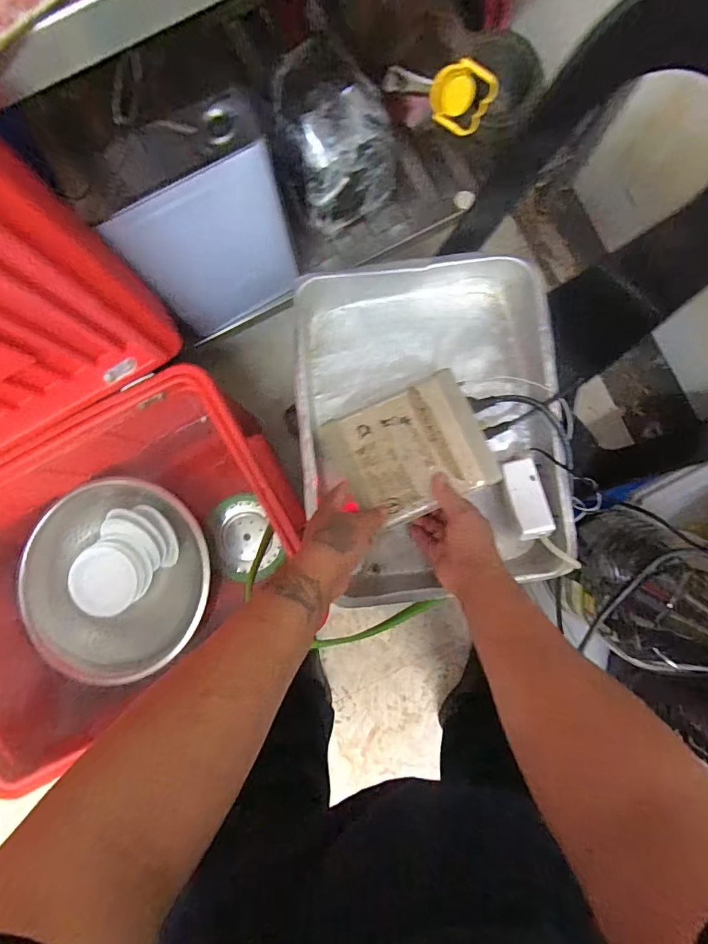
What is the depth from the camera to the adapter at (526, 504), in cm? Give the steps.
Edges: (513, 459), (540, 539)
Physical size parallel to the image plane: about 10.3 cm
Apparent size = sqrt((540 - 513)^2 + (539 - 459)^2) = 84 px
Focal length: about 440 px
Depth = focal length * physical size / apparent size = 440 * 10.3 / 84 = 54.0 cm
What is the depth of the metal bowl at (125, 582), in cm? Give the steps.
Edges: (112, 477), (112, 686)
Physical size parallel to the image plane: about 39.8 cm
Apparent size = 686 - 477 = 209 px
Depth = focal length * physical size / apparent size = 440 * 39.8 / 209 = 83.8 cm
